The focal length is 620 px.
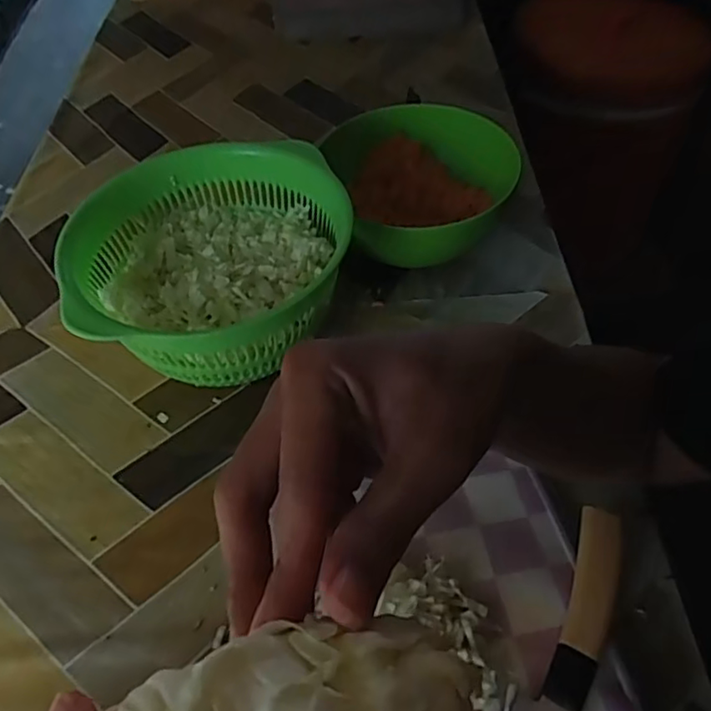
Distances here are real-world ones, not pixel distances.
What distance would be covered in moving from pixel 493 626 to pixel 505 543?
5.6 cm

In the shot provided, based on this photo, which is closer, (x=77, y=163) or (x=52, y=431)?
(x=52, y=431)

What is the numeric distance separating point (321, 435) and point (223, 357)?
0.270 m

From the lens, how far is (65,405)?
52.4 centimetres

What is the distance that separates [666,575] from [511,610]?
0.109 m

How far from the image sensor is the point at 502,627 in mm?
384

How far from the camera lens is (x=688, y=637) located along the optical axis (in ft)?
1.259

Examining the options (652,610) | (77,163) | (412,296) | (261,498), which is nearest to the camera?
(261,498)

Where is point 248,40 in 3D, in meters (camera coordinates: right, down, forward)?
(-0.158, -0.463, 0.910)

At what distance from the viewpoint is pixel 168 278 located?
508 mm

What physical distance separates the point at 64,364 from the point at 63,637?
0.796ft

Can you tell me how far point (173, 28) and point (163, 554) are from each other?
2.770 ft

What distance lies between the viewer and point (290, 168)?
528mm

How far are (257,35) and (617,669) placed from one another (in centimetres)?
89.2

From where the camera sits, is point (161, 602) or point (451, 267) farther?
point (451, 267)

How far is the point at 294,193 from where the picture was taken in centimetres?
54.6

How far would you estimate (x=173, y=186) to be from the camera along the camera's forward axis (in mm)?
546

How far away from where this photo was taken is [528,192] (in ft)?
2.154

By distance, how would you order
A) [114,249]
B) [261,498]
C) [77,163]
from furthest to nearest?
[77,163] > [114,249] > [261,498]

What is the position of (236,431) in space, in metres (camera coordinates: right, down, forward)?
(-0.096, 0.061, 0.498)

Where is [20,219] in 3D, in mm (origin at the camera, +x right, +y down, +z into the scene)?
(-372, -150, 686)

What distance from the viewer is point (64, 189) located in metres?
0.708

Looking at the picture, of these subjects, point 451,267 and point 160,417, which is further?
point 451,267
